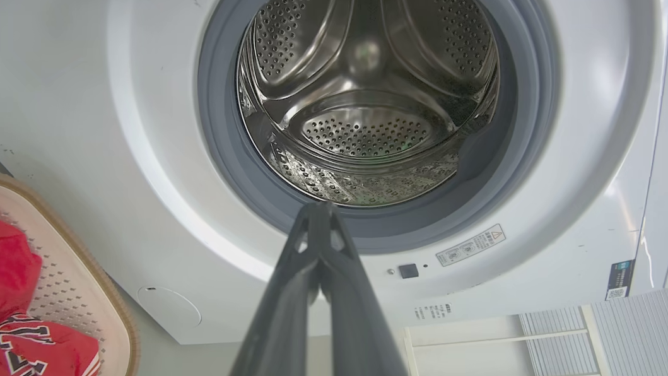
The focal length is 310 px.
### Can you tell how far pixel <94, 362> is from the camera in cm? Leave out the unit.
36.0

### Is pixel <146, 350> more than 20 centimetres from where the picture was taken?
yes

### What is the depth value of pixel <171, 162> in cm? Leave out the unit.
36.5

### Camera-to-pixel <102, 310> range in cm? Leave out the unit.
36.7

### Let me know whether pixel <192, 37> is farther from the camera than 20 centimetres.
yes

